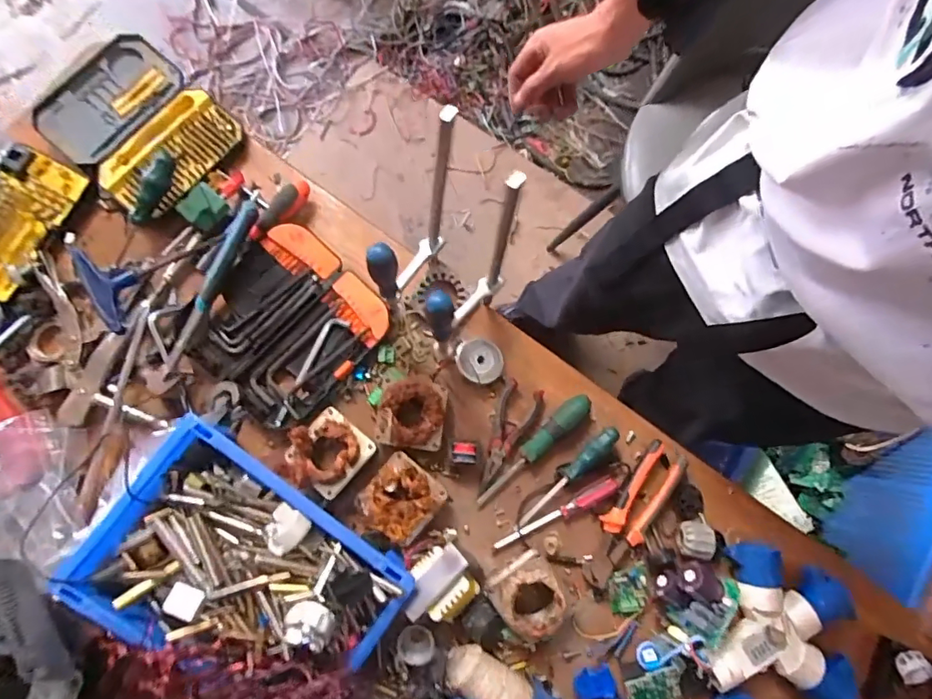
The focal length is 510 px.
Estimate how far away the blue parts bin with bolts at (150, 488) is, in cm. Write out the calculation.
Edges: (119, 496), (361, 668)
True span across the line of sight ≈ 32.4 cm
Apparent span = √((361 − 119)² + (668 − 496)²) = 297 px
Depth = focal length × true span / apparent span = 510 × 32.4 / 297 = 55.6 cm
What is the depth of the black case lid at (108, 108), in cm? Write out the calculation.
Edges: (51, 145), (157, 49)
True span across the line of sight ≈ 19.1 cm
Apparent span = √((157 − 51)² + (145 − 49)²) = 143 px
Depth = focal length × true span / apparent span = 510 × 19.1 / 143 = 68.1 cm
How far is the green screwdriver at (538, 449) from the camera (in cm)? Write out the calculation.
Edges: (476, 500), (590, 400)
True span across the line of sight ≈ 19.2 cm
Apparent span = √((590 − 476)² + (500 − 400)²) = 152 px
Depth = focal length × true span / apparent span = 510 × 19.2 / 152 = 64.4 cm
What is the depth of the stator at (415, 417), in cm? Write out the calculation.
Edges: (411, 375), (411, 449)
True span across the line of sight ≈ 9.2 cm
Apparent span = 449 − 375 = 74 px
Depth = focal length × true span / apparent span = 510 × 9.2 / 74 = 63.4 cm
